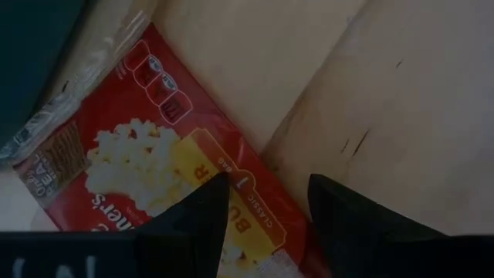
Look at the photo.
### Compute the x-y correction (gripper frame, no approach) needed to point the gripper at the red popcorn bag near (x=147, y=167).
58 mm to the left and 3 mm up

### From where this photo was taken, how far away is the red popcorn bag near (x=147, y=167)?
approximately 118 mm

